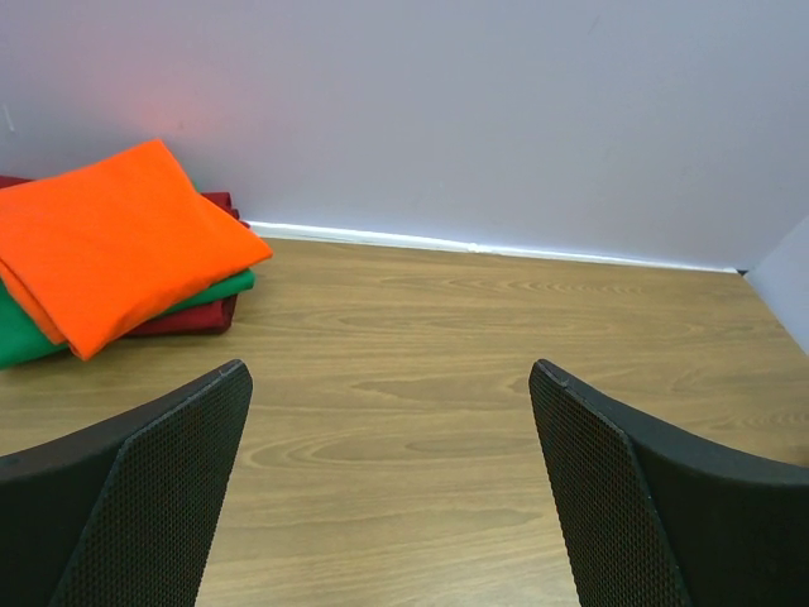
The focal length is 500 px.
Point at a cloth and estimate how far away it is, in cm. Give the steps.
Position in the image: (133, 240)
Edges: (10, 293), (194, 190)
Apparent span = sqrt((194 - 10)**2 + (293 - 190)**2) = 211 px
Actual span ~ 20.9 cm
Distance = focal length * actual span / apparent span = 500 * 20.9 / 211 = 49.5 cm
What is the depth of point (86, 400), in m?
0.460
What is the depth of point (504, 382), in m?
0.597
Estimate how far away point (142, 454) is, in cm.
9.0
